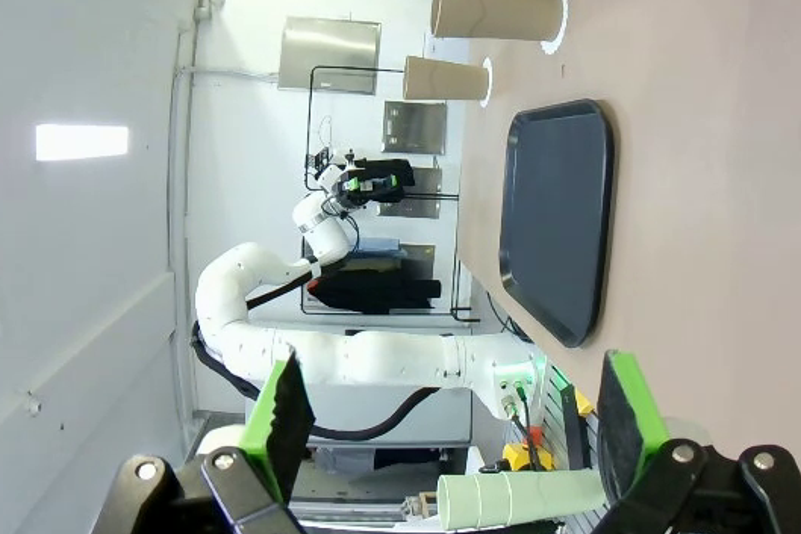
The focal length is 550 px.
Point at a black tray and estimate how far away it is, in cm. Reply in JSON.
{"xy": [557, 183], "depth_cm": 64.5}
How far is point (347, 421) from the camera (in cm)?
435.5
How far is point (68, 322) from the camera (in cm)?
237.5
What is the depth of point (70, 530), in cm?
206.1
